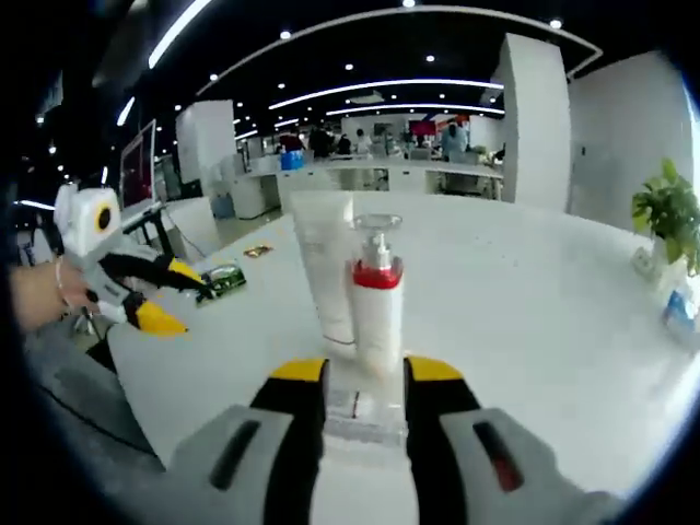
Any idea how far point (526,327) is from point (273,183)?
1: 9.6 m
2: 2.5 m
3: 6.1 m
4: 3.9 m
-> 4
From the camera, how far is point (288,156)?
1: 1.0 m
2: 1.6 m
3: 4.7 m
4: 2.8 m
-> 4
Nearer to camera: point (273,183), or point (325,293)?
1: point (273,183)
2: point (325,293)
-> 2
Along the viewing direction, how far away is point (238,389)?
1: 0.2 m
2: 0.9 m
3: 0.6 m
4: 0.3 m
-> 1
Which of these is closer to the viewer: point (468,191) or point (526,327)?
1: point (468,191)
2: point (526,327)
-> 2
